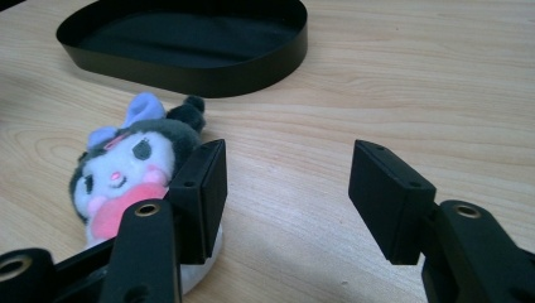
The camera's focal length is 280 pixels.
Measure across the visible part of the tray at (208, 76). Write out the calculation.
Real size ≈ 24.8 cm
Edge pixels: (64, 49), (307, 49)
Size in pixels = 307 - 64 = 243 px
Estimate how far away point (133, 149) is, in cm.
13.6
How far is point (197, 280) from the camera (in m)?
0.12
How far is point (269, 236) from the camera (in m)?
0.15
